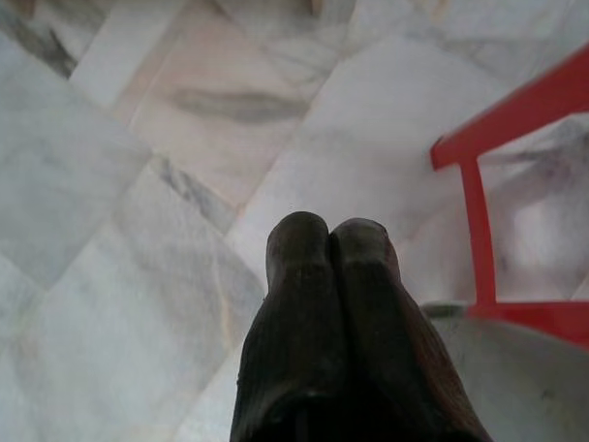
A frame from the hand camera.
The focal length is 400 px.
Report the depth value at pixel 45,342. 0.693 m
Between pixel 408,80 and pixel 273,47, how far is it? 0.253 m
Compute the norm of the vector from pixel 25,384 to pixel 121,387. 0.172 m
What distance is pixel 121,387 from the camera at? 0.668 m
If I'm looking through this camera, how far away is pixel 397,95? 0.698 m
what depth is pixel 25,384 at 0.683 m
